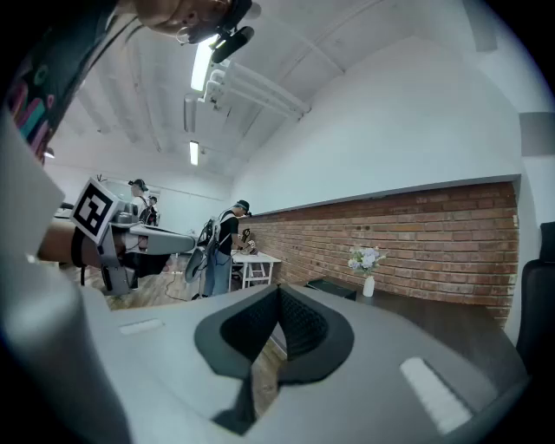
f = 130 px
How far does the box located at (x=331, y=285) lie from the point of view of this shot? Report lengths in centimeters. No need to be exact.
About 67 cm.
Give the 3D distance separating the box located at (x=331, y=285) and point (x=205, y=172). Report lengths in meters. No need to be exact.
The distance is about 4.76 m.
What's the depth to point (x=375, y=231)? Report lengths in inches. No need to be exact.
Somewhere near 32 in.
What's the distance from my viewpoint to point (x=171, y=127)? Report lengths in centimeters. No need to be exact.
214 cm from the camera.
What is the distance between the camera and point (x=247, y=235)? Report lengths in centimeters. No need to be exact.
About 255 cm.
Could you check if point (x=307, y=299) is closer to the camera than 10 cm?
yes
